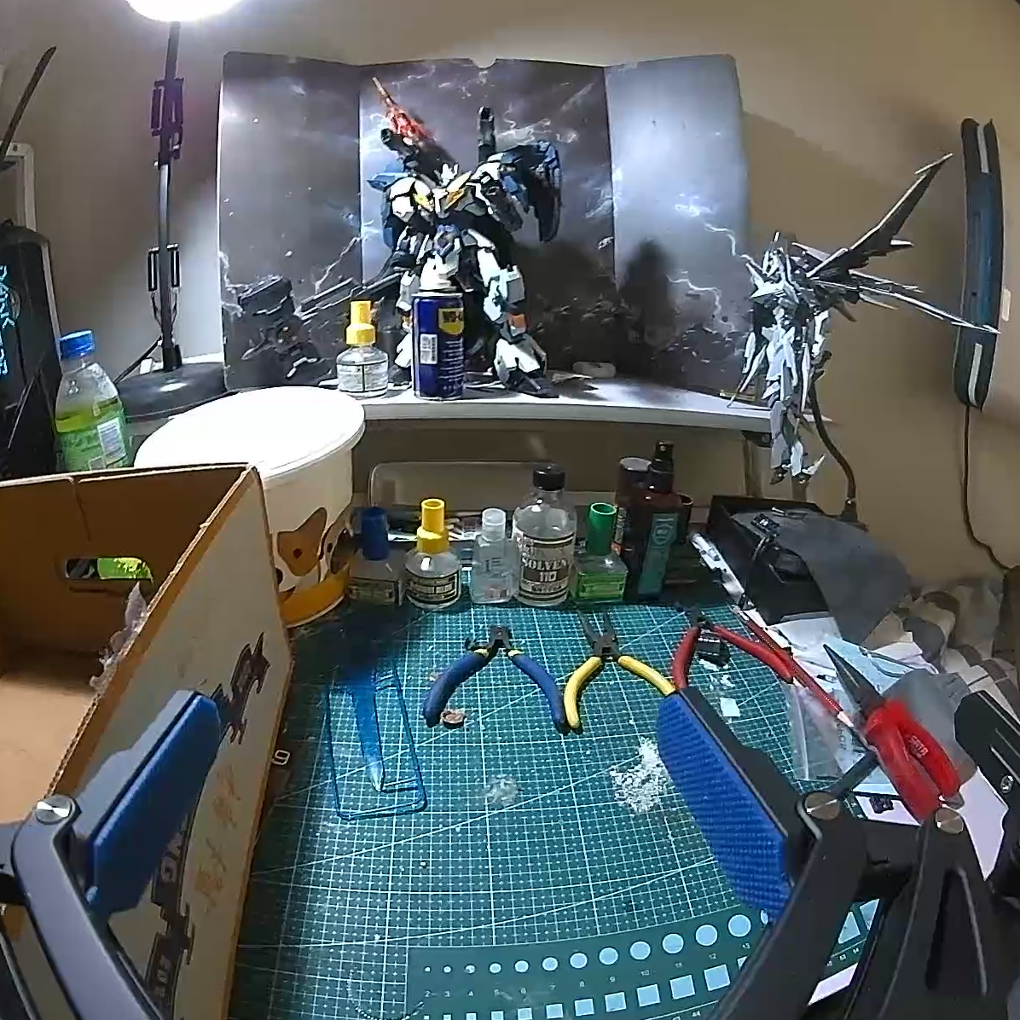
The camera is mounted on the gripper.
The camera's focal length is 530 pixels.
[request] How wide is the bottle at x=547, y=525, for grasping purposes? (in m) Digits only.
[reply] 0.047
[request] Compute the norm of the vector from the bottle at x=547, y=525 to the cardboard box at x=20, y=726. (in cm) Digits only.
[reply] 42.5
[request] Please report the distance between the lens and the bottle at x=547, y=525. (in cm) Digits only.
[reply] 39.2
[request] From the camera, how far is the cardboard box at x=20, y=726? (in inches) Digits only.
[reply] 10.8
